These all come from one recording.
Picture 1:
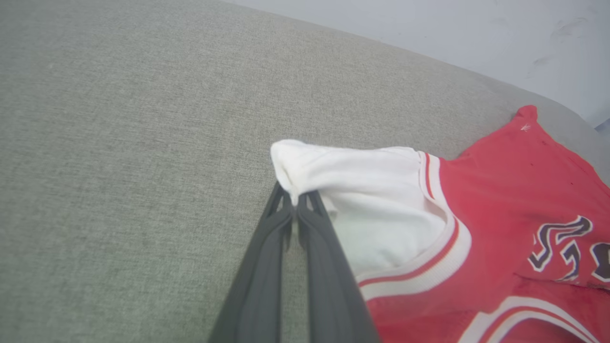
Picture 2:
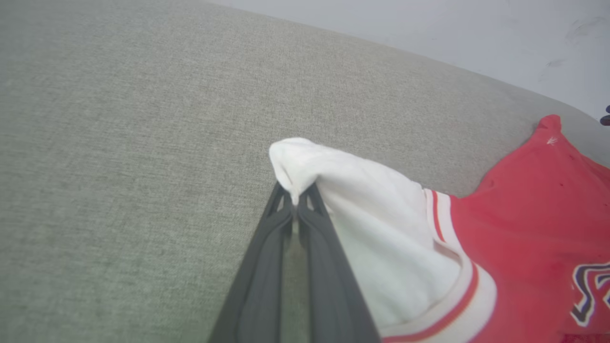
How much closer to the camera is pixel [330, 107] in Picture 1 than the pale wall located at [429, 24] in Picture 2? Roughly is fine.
0.30 m.
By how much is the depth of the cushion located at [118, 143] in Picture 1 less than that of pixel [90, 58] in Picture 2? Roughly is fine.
0.03 m.
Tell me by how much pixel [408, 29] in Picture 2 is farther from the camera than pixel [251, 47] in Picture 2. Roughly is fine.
~0.28 m.
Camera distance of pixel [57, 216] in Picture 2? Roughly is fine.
~0.11 m.
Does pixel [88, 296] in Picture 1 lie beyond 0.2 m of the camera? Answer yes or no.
No.
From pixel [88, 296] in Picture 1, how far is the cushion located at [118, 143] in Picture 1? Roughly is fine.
~0.09 m.
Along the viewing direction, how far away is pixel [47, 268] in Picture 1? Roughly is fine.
~0.11 m.
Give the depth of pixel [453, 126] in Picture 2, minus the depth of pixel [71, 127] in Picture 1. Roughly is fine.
0.09 m.
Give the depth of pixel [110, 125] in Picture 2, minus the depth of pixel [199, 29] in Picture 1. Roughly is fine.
-0.11 m.
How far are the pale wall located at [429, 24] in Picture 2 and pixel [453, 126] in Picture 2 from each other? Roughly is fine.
~0.42 m.
